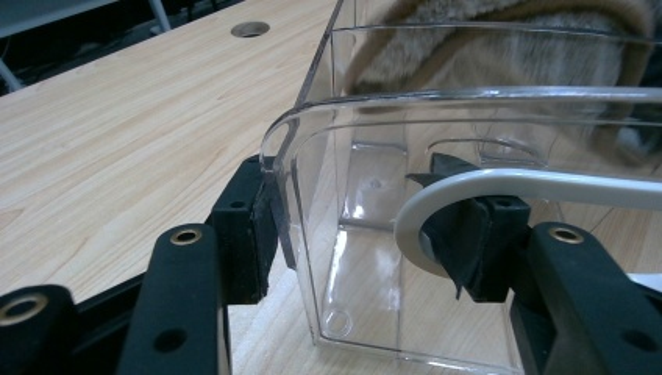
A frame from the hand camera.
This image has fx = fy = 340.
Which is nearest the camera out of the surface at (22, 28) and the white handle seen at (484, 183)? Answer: The white handle seen at (484, 183) is nearer the lens.
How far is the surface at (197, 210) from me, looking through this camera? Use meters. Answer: Around 0.233 m.
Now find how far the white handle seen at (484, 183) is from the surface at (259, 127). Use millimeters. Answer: The distance is about 241 mm.
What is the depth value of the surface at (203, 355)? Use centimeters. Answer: Somewhere near 5.0 cm.
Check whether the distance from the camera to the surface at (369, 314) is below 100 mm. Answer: no
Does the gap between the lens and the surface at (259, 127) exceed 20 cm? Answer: yes
